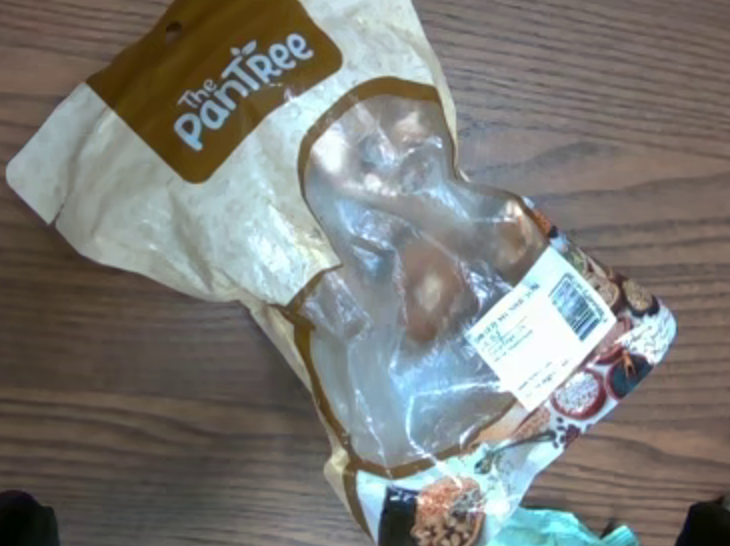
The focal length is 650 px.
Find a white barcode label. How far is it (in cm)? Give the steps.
Pixel: (539, 333)
Edges: (498, 374), (587, 282)
Size in the image = √((587 − 498)² + (374 − 282)²) = 128 px
Actual size ≈ 4.7 cm
Depth = focal length × actual size / size in the image = 650 × 4.7 / 128 = 23.9 cm
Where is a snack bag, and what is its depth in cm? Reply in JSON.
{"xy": [235, 169], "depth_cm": 19.9}
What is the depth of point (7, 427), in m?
0.239
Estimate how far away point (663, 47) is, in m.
0.273
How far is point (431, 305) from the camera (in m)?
0.233
